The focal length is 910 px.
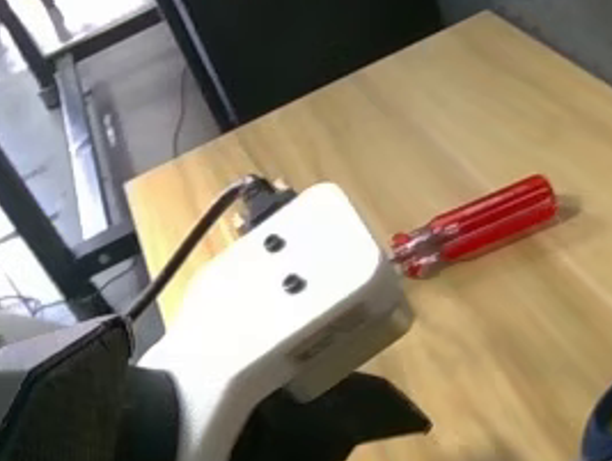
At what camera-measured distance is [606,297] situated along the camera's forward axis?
0.393 m

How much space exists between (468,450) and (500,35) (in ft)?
1.151

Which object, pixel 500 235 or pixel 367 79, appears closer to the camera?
pixel 500 235

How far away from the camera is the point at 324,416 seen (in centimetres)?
25.3

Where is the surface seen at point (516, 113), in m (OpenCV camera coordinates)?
(0.125, -0.069, 0.536)

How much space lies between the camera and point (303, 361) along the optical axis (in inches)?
8.79

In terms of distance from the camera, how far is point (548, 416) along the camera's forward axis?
35.5 centimetres

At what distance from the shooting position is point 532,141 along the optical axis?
507mm

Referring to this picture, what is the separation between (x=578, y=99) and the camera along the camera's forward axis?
1.712 feet

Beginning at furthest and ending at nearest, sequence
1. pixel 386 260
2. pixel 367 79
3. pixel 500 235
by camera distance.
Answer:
pixel 367 79 → pixel 500 235 → pixel 386 260

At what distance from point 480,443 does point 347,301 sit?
16.6 cm

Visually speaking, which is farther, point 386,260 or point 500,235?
point 500,235

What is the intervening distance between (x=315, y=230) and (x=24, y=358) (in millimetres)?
150

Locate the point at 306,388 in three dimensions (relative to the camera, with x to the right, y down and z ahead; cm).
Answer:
(0.0, 4.1, 23.0)

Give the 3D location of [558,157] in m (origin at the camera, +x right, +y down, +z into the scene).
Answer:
(0.136, -0.039, 0.486)

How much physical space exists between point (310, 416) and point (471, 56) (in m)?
0.414

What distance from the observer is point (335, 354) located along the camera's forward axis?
0.740 ft

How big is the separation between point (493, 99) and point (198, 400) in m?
0.380

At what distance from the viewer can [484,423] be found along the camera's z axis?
363mm

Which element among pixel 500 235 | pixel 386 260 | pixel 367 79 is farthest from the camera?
pixel 367 79

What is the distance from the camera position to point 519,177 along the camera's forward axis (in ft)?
1.590

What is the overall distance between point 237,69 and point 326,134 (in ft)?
1.060
